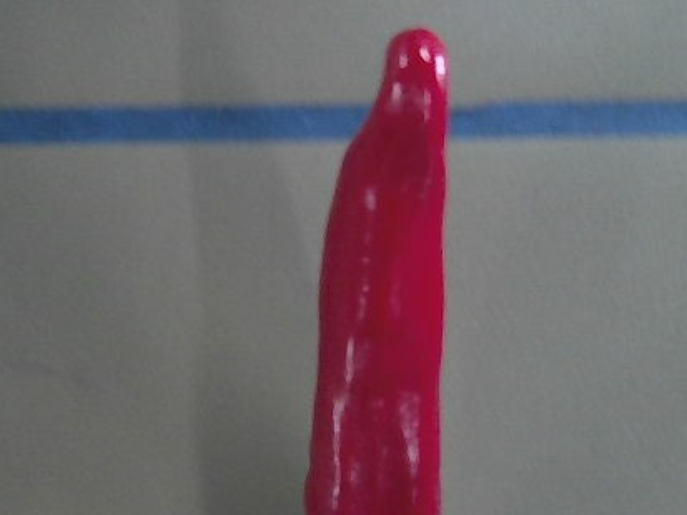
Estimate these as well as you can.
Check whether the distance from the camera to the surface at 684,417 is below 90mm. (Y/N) N
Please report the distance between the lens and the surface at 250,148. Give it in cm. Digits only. 21.5
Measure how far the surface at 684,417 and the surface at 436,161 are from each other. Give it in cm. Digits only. 10.5
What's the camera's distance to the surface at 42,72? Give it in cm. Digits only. 21.4
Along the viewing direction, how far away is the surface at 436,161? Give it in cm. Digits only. 17.2
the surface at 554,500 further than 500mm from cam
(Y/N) N
